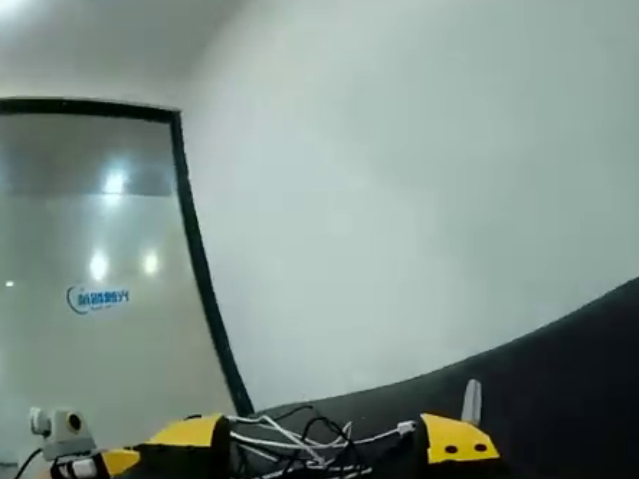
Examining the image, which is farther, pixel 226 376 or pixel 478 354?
pixel 226 376

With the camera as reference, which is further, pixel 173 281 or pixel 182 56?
pixel 182 56

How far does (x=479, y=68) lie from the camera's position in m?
0.511

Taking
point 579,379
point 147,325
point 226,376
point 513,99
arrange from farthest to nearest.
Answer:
1. point 226,376
2. point 147,325
3. point 513,99
4. point 579,379

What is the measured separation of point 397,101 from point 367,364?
0.630 metres

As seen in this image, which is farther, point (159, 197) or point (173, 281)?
point (159, 197)

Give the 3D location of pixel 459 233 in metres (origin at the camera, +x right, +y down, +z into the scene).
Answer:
(0.272, -0.017, 0.551)

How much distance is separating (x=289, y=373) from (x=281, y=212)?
1.602 ft

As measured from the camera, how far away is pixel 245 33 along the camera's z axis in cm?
112.2

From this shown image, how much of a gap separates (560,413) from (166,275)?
123.3 centimetres

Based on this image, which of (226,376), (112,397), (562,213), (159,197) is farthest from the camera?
(159,197)

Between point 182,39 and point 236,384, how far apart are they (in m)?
1.702

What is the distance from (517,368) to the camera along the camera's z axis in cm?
31.1

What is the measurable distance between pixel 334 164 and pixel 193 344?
82.0 cm

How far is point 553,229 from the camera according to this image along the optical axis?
0.426 meters

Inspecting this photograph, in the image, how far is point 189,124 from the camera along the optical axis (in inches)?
55.34

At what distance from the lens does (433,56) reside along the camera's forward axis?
581 millimetres

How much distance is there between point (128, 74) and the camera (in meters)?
1.220

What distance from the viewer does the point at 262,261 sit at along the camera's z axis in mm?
950

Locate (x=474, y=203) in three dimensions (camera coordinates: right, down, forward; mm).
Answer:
(296, -77, 533)

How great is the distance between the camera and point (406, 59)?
0.629 m

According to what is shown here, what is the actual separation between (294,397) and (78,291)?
0.839 metres

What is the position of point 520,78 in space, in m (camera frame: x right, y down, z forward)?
(0.395, -0.342, 0.453)
